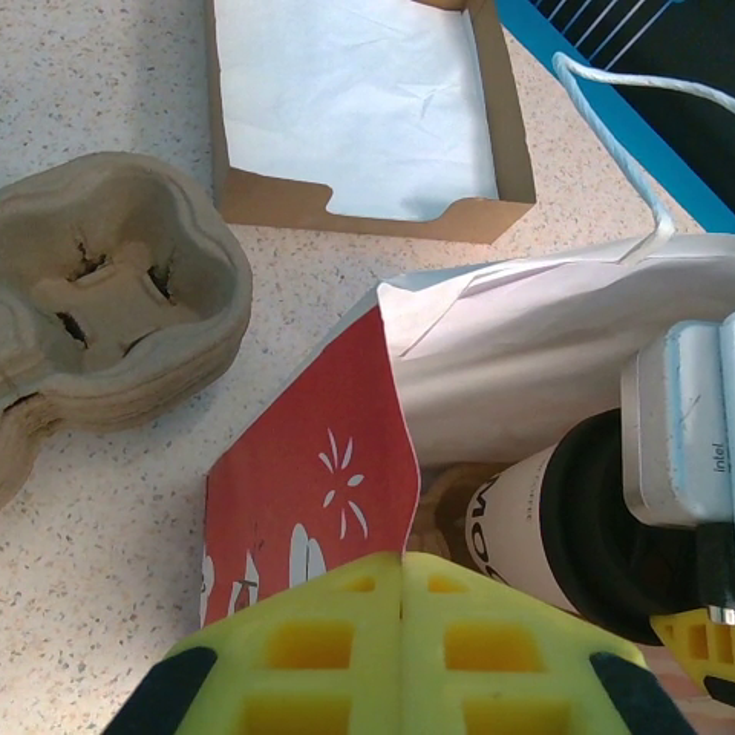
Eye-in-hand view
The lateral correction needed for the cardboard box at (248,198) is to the left.
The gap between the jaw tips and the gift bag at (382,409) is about 3.0cm.
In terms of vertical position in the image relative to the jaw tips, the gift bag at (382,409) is further up.
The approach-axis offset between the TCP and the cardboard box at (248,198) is 28.6cm.
